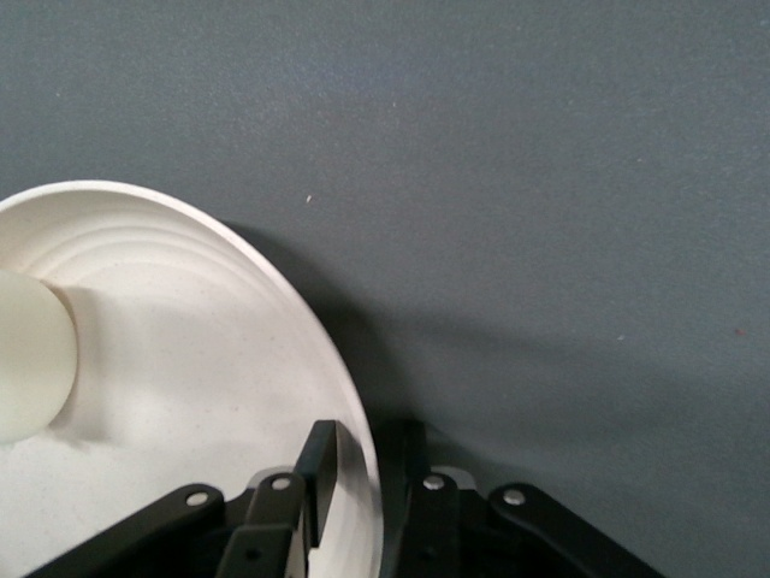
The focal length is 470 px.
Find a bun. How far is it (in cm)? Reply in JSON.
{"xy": [30, 354], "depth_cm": 16.5}
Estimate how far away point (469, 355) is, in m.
0.154
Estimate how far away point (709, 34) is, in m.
0.128
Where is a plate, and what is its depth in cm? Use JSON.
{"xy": [182, 326], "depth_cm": 16.8}
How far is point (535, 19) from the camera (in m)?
0.138
